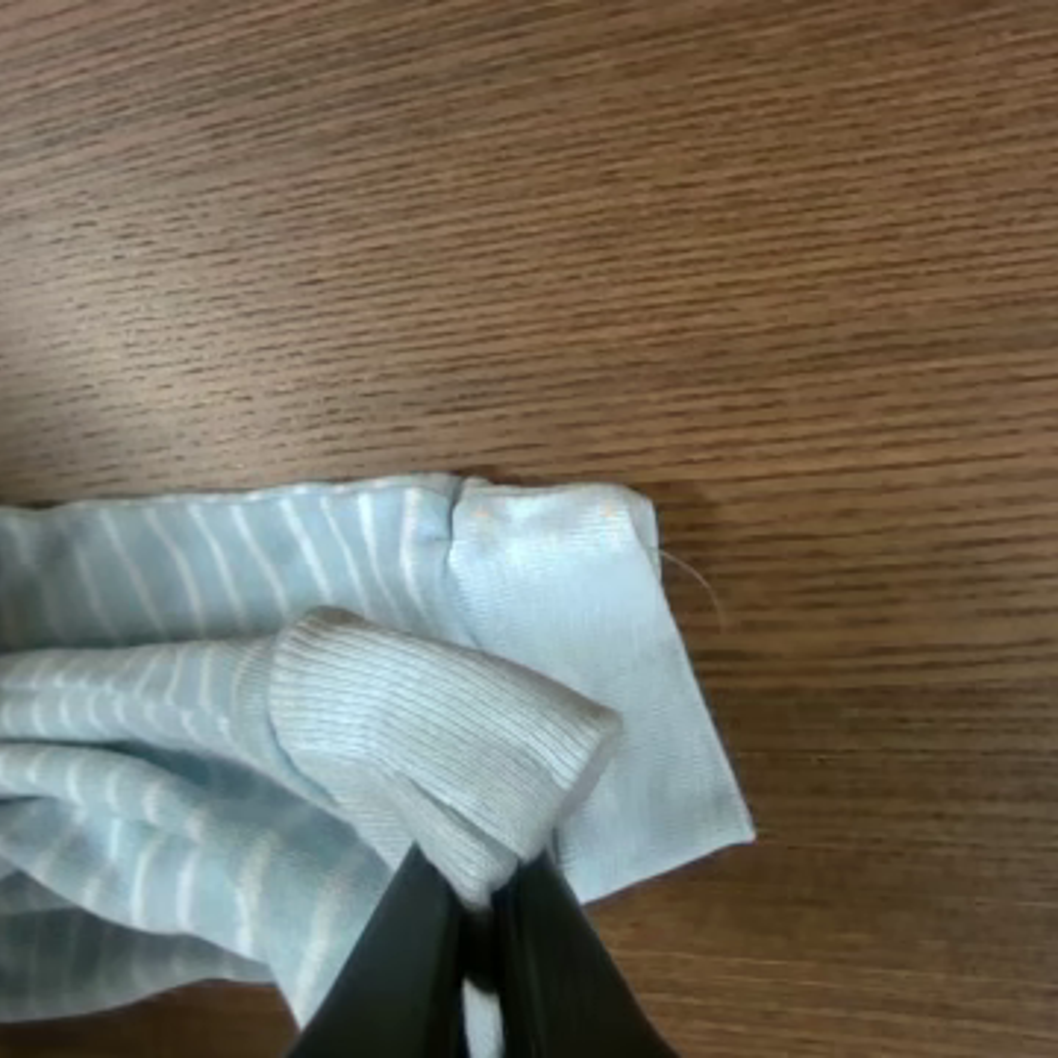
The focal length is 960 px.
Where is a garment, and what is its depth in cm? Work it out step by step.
Location: (51, 789)
Edge pixels: (126, 505), (163, 988)
Span in the image = √((163 - 126)² + (988 - 505)²) = 484 px
Real span ≈ 9.9 cm
Depth = focal length × real span / span in the image = 960 × 9.9 / 484 = 19.6 cm
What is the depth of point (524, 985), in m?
0.063
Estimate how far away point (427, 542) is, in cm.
16.7
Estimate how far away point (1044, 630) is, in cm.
14.8
